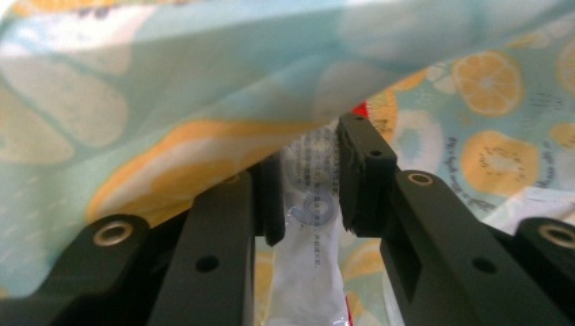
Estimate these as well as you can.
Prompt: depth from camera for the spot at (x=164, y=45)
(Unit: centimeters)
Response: ~6.0 cm

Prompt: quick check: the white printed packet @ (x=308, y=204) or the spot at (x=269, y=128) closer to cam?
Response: the spot at (x=269, y=128)

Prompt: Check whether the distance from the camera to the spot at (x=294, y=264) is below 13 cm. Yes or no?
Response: yes

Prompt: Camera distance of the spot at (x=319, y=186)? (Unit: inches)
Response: ~3.9 in

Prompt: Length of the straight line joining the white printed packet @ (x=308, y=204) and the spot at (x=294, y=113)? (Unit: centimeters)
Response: ~3.7 cm

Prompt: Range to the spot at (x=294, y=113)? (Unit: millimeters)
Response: ~74 mm

